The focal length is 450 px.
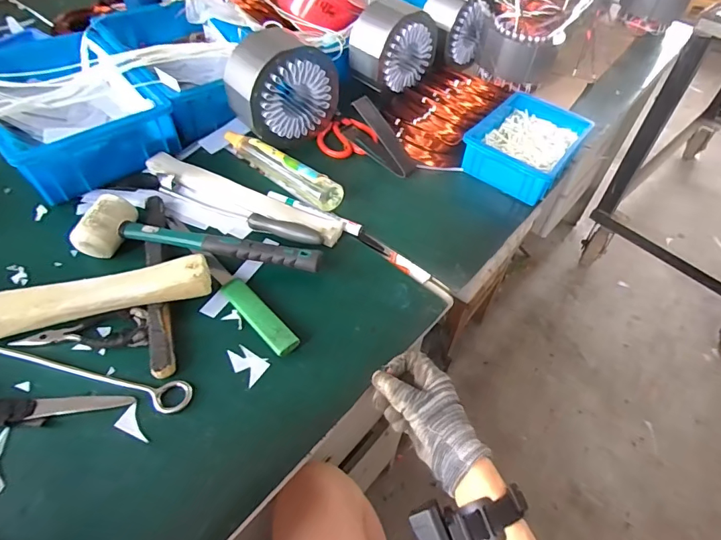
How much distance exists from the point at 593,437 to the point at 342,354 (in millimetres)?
958

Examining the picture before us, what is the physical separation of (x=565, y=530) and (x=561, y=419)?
265 mm

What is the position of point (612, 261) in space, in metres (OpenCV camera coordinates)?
(0.882, -0.029, 1.503)

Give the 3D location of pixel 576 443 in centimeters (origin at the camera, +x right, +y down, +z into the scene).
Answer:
(55.4, 44.6, 110.7)

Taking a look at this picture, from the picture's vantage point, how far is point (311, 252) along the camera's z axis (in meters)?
0.53

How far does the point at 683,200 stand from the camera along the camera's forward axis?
5.471ft

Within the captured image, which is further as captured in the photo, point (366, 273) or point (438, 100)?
point (438, 100)

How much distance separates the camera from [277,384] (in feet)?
1.51

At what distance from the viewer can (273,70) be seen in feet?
2.00

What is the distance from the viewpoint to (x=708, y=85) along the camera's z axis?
2.17m

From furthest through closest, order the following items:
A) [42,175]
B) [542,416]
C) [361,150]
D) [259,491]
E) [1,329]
[542,416], [361,150], [42,175], [1,329], [259,491]

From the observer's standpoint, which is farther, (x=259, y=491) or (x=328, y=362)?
(x=328, y=362)

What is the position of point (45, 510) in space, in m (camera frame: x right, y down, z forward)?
(-0.257, 0.197, 0.387)

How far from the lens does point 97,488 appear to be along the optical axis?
15.63 inches

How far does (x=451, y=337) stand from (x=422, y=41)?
596 millimetres

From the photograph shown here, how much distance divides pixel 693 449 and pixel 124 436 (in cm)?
127.7

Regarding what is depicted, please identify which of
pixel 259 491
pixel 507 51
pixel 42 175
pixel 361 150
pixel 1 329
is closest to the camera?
pixel 259 491

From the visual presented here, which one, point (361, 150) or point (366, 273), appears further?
point (361, 150)

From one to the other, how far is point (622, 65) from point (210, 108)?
97.5 centimetres

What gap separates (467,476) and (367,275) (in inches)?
10.24

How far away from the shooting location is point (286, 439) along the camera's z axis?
0.42 m

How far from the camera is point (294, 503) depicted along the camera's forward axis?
53.3 centimetres

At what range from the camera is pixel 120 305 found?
1.603 ft
